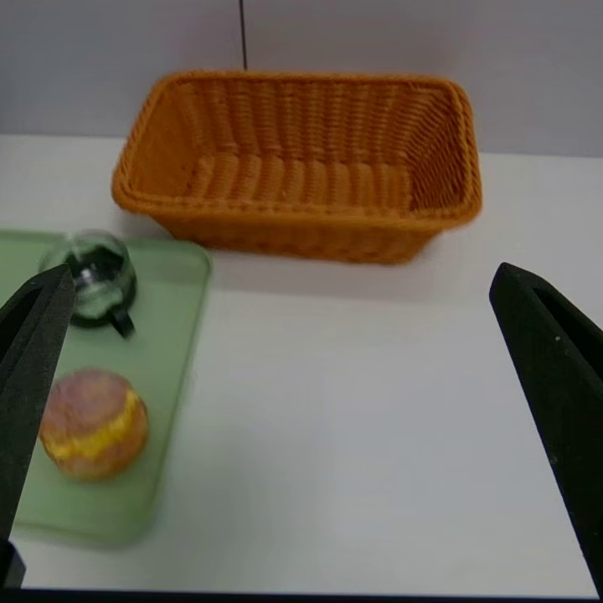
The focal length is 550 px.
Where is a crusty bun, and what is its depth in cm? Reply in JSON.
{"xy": [93, 425], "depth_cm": 35.5}
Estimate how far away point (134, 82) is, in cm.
56.6
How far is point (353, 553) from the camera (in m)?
0.349
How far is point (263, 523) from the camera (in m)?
0.364
